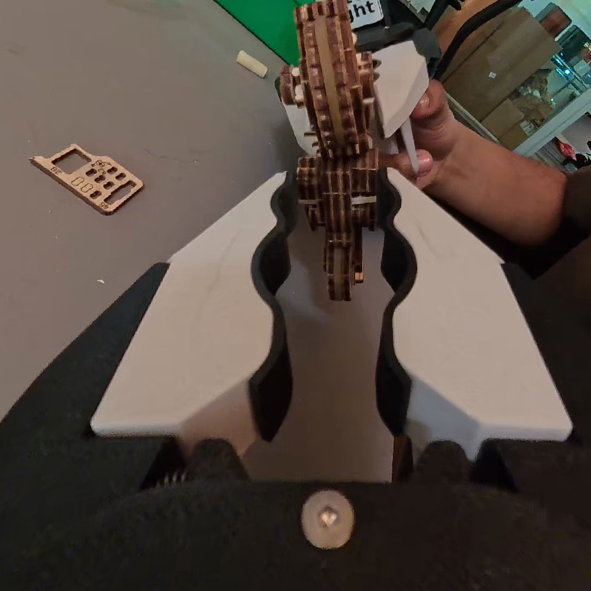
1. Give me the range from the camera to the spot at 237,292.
8.9cm
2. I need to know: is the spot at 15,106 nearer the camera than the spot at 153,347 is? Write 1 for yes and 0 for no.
0
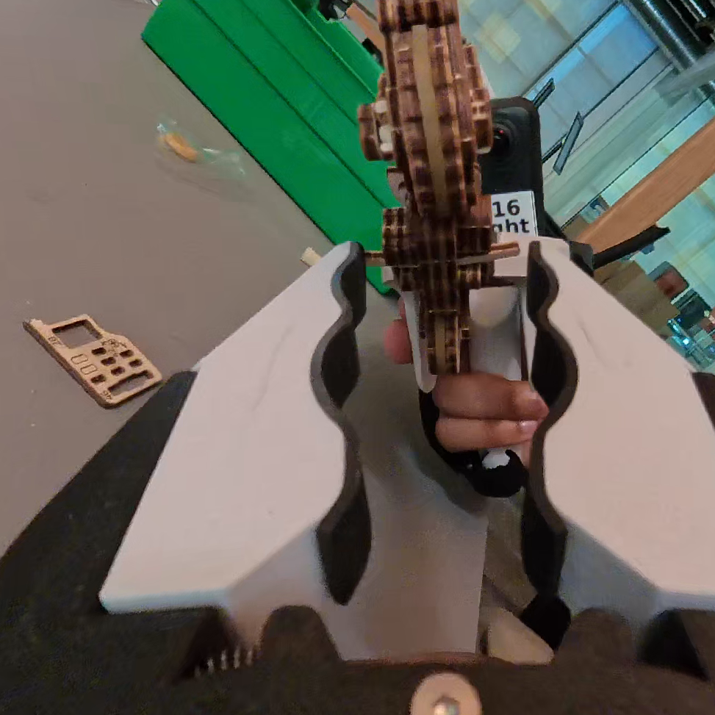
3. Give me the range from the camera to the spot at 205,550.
7.3cm
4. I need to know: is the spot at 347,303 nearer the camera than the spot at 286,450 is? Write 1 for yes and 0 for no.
0
